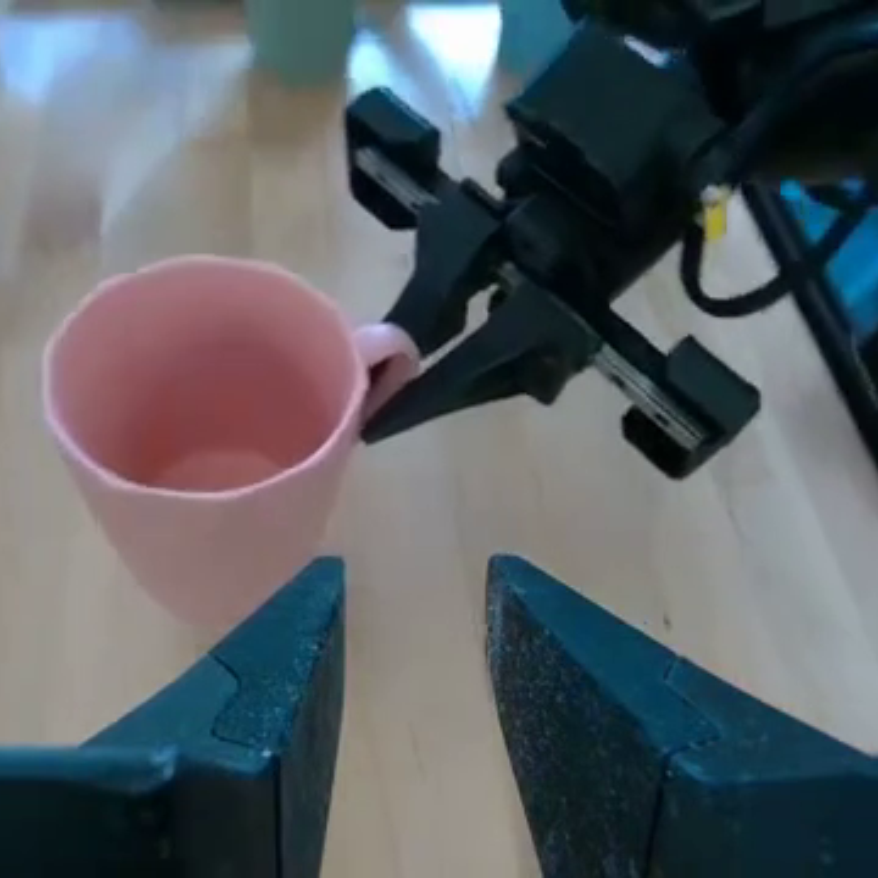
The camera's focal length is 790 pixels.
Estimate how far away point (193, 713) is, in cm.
6.3
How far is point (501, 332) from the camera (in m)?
0.27
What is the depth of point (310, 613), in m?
0.09
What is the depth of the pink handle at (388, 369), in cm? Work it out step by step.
True span ≈ 2.6 cm
Opposite edges: (384, 323), (391, 395)
Apparent span = √((391 − 384)² + (395 − 323)²) = 72 px
Distance = focal length × true span ÷ apparent span = 790 × 2.6 ÷ 72 = 28.5 cm
